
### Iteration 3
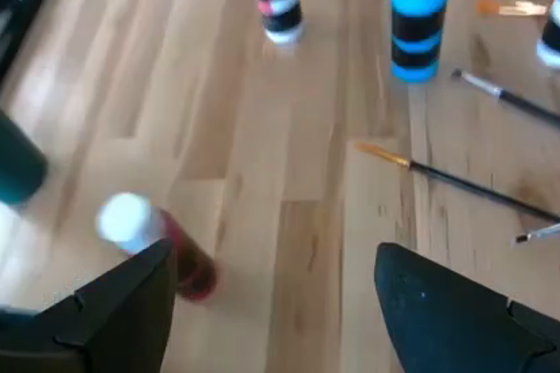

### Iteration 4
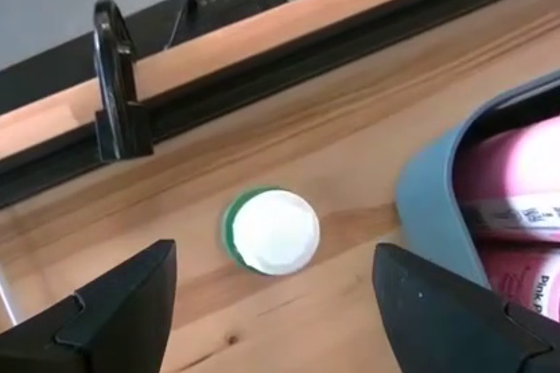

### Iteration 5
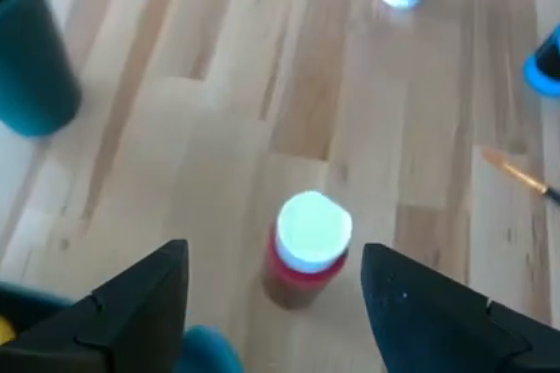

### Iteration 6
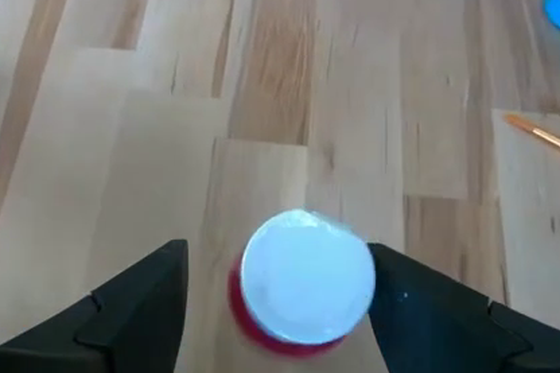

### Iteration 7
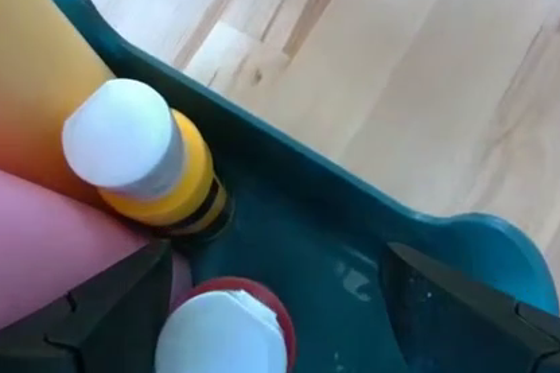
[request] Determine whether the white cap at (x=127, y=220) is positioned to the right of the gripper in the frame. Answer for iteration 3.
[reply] no
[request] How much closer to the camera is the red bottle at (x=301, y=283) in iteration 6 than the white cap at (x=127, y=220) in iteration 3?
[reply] 12.6 cm
